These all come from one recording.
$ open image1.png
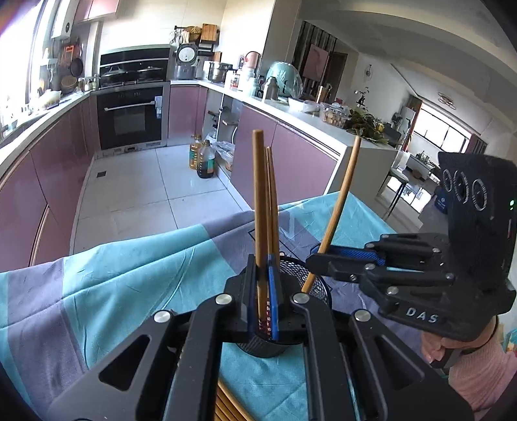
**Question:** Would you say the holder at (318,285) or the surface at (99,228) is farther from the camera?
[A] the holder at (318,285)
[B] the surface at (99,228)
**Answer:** B

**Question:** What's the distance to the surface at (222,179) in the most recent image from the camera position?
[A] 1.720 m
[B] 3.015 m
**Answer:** A

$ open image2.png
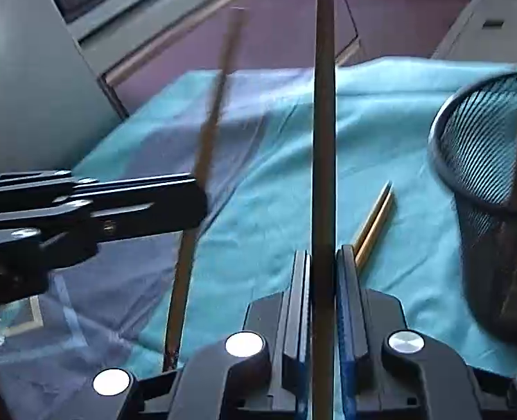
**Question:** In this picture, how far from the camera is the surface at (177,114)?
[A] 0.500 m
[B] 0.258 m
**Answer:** A

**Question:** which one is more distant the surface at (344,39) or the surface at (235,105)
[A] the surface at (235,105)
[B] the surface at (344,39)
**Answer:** B

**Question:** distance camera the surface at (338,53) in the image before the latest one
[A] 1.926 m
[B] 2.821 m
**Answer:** B

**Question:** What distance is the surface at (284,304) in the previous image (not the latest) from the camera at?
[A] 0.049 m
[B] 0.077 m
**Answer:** B

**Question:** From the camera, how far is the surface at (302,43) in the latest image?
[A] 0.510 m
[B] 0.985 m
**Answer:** B

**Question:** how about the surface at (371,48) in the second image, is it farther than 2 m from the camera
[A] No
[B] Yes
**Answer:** A

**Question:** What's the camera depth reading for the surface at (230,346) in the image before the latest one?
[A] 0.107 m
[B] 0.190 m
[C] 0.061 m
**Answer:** B

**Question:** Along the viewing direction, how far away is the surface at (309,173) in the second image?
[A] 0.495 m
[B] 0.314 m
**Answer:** B

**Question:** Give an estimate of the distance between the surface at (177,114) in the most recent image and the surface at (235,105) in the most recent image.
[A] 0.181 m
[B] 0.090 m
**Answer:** B

